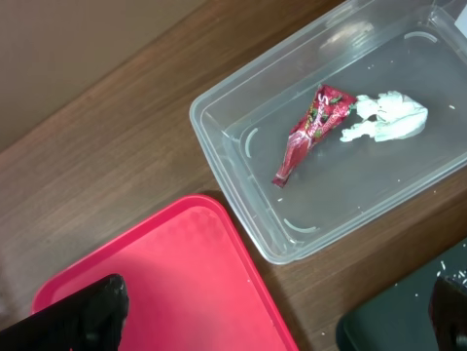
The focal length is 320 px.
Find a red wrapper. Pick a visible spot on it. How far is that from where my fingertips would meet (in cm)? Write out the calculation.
Where the fingertips would meet: pixel (277, 290), depth ≈ 9.5 cm
Red wrapper: pixel (327, 112), depth ≈ 37.1 cm
Forward = object depth - fingertip depth = 37.1 - 9.5 = 27.6 cm
Right of the fingertips ≈ 5.8 cm
Down from the fingertips ≈ -10.8 cm
Total distance = sqrt(forward^2 + right^2 + down^2) = sqrt(27.6^2 + 5.8^2 + (-10.8)^2) = 30.2 cm
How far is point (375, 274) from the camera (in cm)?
35.3
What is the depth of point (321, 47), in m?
0.348
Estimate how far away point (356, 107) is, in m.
0.365
